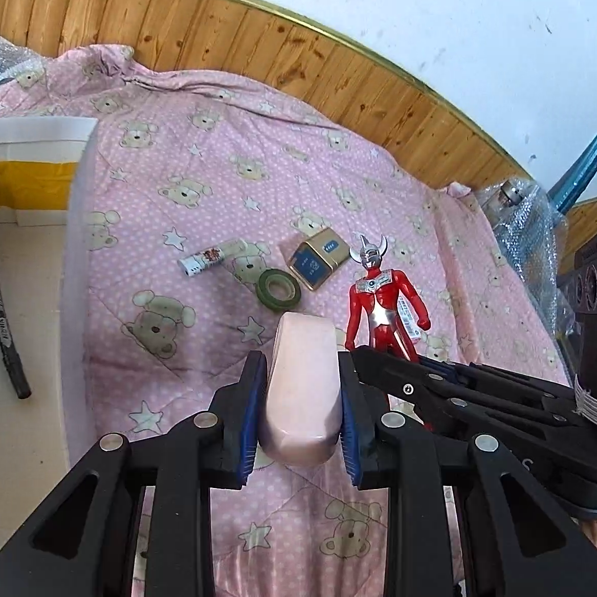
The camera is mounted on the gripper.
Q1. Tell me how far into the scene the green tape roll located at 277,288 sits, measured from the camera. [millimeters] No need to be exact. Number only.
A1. 334

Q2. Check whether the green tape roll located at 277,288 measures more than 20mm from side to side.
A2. yes

